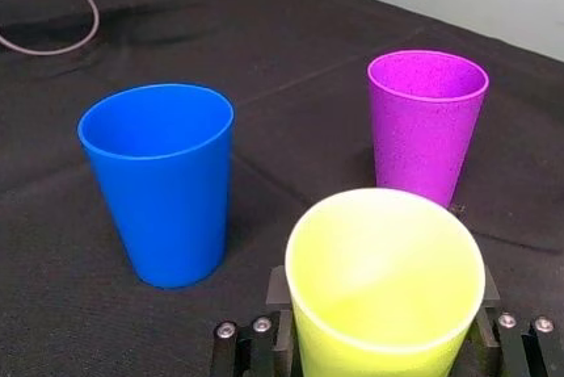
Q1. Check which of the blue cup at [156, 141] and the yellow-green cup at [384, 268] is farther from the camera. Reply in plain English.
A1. Between the blue cup at [156, 141] and the yellow-green cup at [384, 268], the object deeper in the scene is the blue cup.

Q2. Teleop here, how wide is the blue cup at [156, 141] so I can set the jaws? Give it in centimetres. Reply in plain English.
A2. The width across the blue cup at [156, 141] works out to 5.4 centimetres.

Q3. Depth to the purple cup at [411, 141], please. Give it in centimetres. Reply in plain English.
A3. The purple cup at [411, 141] is at a depth of 26.5 centimetres.

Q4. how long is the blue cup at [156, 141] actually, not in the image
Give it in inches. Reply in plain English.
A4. The true length of the blue cup at [156, 141], not its pixel size, is 3.7 inches.

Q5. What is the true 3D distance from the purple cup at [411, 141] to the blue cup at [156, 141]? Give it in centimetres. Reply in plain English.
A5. The purple cup at [411, 141] and the blue cup at [156, 141] sit about 12.7 centimetres from each other.

